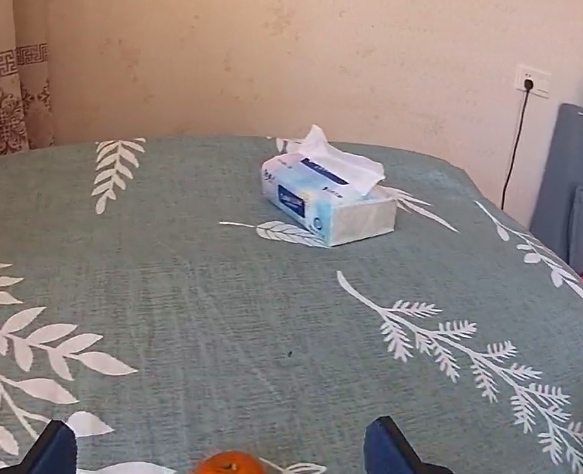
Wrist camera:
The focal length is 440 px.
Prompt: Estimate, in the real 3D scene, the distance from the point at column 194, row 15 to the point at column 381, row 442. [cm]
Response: 116.1

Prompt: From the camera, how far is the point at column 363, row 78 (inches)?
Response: 47.9

